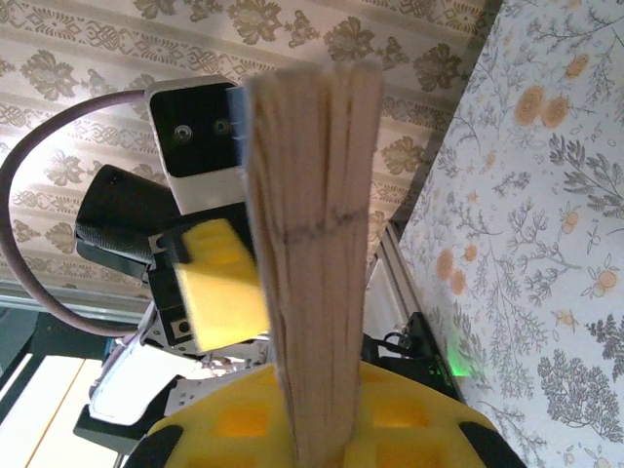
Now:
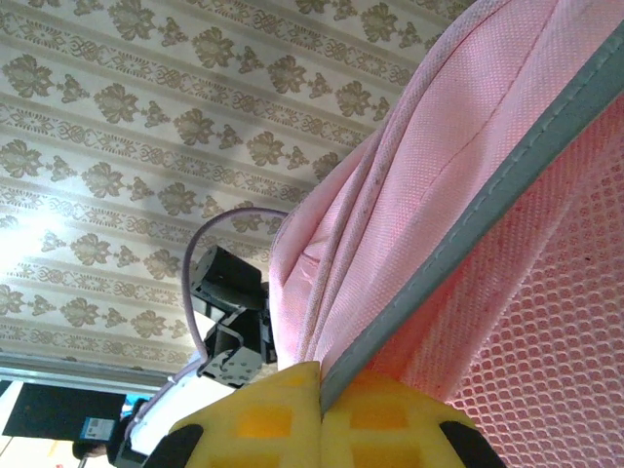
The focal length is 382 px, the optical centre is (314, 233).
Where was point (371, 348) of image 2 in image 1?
moved
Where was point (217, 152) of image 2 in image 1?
[189, 27]
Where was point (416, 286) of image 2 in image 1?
moved
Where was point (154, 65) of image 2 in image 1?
out of view
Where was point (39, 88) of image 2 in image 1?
out of view
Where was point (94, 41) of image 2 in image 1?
out of view
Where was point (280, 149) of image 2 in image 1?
[276, 17]
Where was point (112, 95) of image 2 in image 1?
out of view
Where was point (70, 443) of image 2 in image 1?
[97, 360]
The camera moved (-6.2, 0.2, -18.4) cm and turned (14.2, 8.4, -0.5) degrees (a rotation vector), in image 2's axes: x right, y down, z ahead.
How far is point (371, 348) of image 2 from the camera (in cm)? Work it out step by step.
Same point in image 1: it moved, so can't triangulate
Depth ≈ 7.9 cm
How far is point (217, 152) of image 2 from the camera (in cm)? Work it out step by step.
Same point in image 1: (189, 27)
Lens distortion: small
Without the rotation = (189, 27) rotated by (-14.2, -8.4, 0.5) degrees = (140, 128)
Disparity in x = 140 - 217 = -77 px
Pixels from centre = 140 - 314 = -174 px
Depth = (focal length * move right - pixels from centre * move ahead) / disparity = (382 * (-6.2) - (-174) * (-18.4)) / (-77) = (-2368.4 - 3201.6) / (-77) = -5570 / (-77) = 72.3 cm
